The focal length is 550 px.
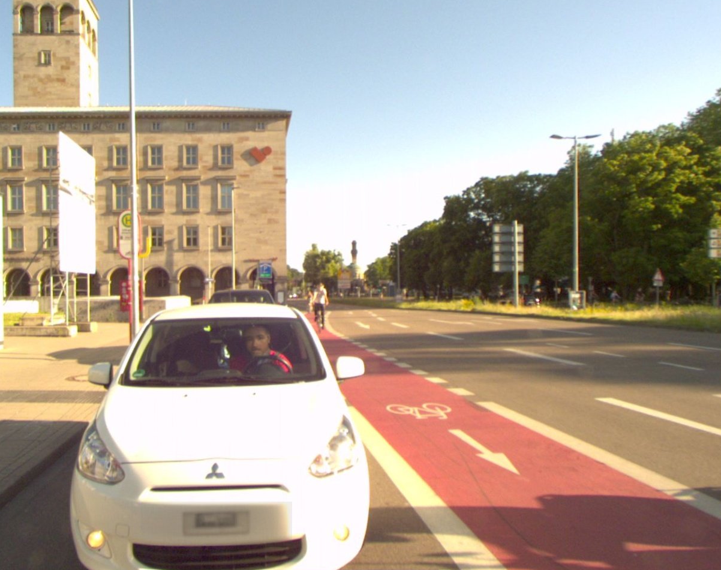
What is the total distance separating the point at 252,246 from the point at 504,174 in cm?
4098

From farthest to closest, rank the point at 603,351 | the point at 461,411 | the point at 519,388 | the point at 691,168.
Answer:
1. the point at 691,168
2. the point at 603,351
3. the point at 519,388
4. the point at 461,411

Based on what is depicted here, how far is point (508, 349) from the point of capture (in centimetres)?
1509

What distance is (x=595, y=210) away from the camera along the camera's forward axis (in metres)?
63.1

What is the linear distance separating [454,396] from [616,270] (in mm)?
58709

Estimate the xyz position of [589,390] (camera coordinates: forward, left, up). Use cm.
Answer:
(928, -341, -166)

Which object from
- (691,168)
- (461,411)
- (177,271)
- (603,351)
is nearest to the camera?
(461,411)

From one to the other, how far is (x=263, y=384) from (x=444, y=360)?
29.7 feet

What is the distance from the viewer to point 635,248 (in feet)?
187

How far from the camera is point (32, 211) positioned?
50.4 metres

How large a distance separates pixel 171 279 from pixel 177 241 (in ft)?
17.4

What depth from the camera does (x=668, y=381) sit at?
33.2 ft

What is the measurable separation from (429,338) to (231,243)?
4441cm

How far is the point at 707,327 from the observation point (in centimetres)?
1816

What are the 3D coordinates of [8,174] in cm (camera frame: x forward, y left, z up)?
(4990, 3578, 1128)

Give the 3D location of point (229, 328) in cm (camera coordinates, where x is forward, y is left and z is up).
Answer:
(419, 107, -34)

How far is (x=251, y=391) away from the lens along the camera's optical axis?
4.23 meters

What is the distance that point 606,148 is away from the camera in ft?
289

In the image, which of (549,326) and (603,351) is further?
(549,326)

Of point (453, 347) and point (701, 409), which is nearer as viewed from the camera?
point (701, 409)

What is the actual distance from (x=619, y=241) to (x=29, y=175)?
61.8 m

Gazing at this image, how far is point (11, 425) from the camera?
6.02 metres
